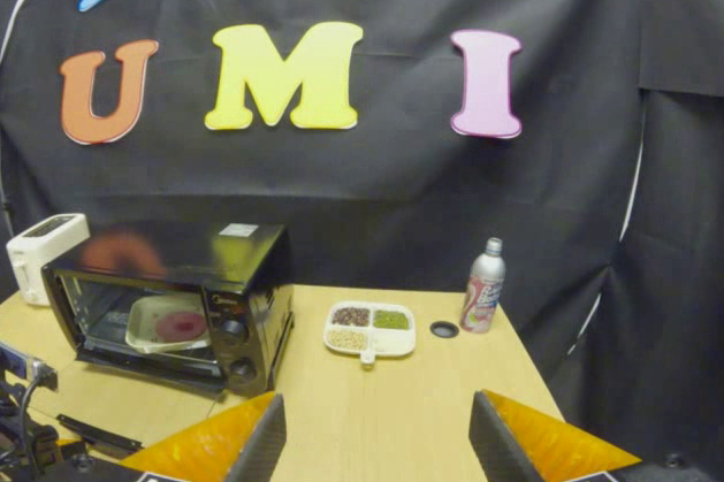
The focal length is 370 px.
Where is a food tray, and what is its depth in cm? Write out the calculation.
Position in the image: (381, 339)
Edge pixels: (323, 329), (414, 336)
Span in pixels = √((414 - 323)² + (336 - 329)²) = 91 px
Physical span ≈ 15.6 cm
Distance = focal length × physical span / span in pixels = 370 × 15.6 / 91 = 63.4 cm
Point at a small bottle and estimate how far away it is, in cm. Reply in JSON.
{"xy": [488, 270], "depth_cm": 60.2}
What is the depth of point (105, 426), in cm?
33.9
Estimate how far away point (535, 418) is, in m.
0.11
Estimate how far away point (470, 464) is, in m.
0.37
